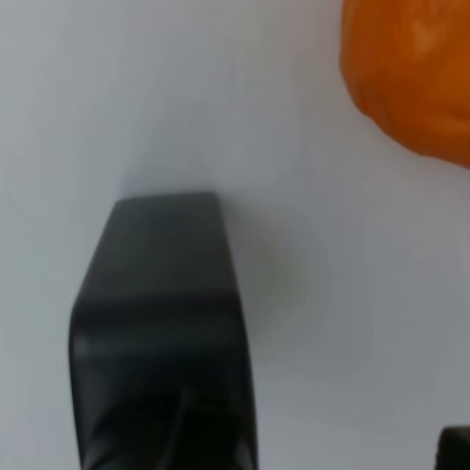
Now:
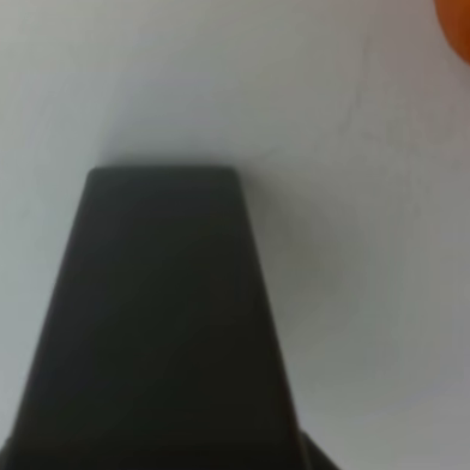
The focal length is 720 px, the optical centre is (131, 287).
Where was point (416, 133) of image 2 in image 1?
[344, 171]
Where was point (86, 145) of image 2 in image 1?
[113, 183]
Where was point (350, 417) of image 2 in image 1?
[315, 396]
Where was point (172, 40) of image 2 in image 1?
[172, 109]
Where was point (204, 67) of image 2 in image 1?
[195, 127]
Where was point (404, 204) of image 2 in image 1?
[340, 223]
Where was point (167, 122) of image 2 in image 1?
[170, 166]
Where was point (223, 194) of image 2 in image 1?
[210, 207]
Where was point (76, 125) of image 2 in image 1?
[105, 168]
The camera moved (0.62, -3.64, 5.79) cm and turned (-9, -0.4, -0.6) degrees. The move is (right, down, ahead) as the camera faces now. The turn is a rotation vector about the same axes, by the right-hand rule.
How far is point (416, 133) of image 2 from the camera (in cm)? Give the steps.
Match in image 1: (344, 171)
Lens distortion: small
Corrected for the turn = (344, 171) rotated by (9, 0.4, 0.6) degrees = (360, 53)
Shift in y = 53 - 133 = -80 px
Pixels from centre = 53 - 287 = -234 px
Depth = (focal length · move down - pixels from centre · move ahead) / shift = (720 · (-3.64) - (-234) · 5.79) / (-80) = (-2620.8 - (-1354.86)) / (-80) = -1265.94 / (-80) = 15.8 cm
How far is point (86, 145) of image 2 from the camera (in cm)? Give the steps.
Match in image 1: (113, 183)
Lens distortion: small
Corrected for the turn = (113, 183) rotated by (9, 0.4, 0.6) degrees = (119, 64)
Shift in y = 64 - 145 = -81 px
Pixels from centre = 64 - 287 = -223 px
Depth = (focal length · move down - pixels from centre · move ahead) / shift = (720 · (-3.64) - (-223) · 5.79) / (-81) = (-2620.8 - (-1291.17)) / (-81) = -1329.63 / (-81) = 16.4 cm
